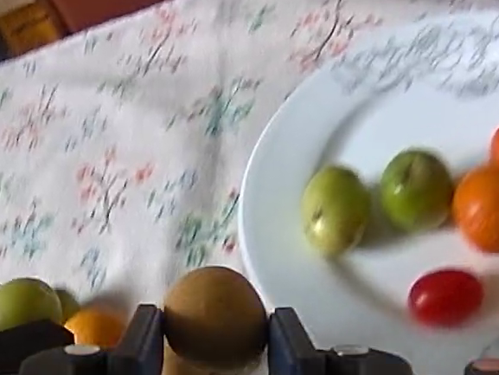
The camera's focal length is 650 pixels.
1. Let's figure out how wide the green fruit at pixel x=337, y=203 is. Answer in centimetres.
2.7 centimetres
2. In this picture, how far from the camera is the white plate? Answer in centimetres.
29.6 centimetres
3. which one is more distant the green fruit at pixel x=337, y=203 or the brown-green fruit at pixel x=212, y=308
the green fruit
